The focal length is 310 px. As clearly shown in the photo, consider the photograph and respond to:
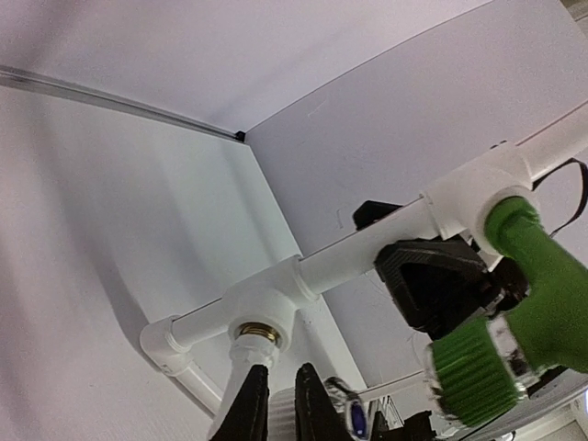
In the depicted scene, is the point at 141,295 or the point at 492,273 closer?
the point at 492,273

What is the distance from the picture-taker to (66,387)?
0.167 m

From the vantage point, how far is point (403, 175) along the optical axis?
0.671m

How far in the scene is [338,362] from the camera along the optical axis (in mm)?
610

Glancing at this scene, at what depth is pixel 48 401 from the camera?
148 millimetres

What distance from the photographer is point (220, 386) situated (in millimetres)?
307

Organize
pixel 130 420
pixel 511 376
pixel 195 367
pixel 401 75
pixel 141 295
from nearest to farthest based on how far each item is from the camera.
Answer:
1. pixel 511 376
2. pixel 130 420
3. pixel 195 367
4. pixel 141 295
5. pixel 401 75

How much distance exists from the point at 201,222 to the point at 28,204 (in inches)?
9.85

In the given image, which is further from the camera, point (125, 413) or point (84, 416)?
point (125, 413)

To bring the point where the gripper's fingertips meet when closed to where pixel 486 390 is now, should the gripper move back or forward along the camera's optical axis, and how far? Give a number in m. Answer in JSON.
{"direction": "back", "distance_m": 0.020}

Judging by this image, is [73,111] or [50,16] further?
[73,111]

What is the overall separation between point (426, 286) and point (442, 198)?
0.061 metres

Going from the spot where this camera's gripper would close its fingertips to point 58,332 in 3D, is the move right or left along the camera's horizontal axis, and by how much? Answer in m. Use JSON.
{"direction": "left", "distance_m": 0.175}

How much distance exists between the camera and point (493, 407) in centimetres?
7.2

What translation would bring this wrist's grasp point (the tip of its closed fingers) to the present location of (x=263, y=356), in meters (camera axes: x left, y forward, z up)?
(0.012, 0.059, -0.023)

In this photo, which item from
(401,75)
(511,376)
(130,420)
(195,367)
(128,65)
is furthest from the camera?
(401,75)

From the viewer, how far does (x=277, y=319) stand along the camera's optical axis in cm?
17.1

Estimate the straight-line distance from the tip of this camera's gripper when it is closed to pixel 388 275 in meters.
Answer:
0.090

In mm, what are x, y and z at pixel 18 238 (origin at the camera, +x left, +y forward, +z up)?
(213, 186, -19)

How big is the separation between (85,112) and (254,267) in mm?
340

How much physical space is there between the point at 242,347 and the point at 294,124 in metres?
0.656

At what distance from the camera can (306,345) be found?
530 mm

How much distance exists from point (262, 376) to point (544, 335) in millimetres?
88

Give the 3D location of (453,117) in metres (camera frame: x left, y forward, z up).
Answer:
(-0.384, 0.625, 0.224)

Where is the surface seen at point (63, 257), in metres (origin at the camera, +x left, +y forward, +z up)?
(0.190, 0.220, -0.037)

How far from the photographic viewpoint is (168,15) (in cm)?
31.3

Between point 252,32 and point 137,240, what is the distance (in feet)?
1.133
